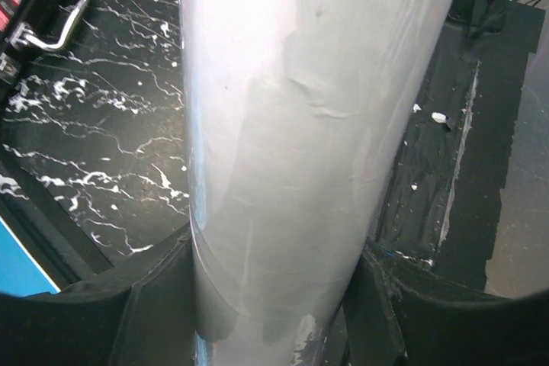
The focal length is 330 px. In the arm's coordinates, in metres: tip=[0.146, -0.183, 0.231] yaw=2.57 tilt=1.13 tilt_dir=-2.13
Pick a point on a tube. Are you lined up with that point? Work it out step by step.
Tube: pixel (304, 68)
Going straight down, the gripper lands at: (270, 225)
Error right in the picture: about 0.011 m
Error up in the picture: about 0.018 m
Picture right, in the arm's axes = (cos(yaw), sin(yaw)) = (cos(2.57), sin(2.57)) = (-0.841, 0.541)
Picture up, in the arm's axes = (-sin(yaw), cos(yaw)) = (-0.541, -0.841)
Move = error right * picture right + error up * picture up = 0.011 * (-0.841, 0.541) + 0.018 * (-0.541, -0.841) = (-0.019, -0.009) m
New position = tip + move = (0.146, -0.183) + (-0.019, -0.009) = (0.127, -0.192) m
Length of the move = sqrt((-0.019)^2 + (-0.009)^2) = 0.021 m
Lined up (within 0.02 m)? 0.021 >= 0.02, so no
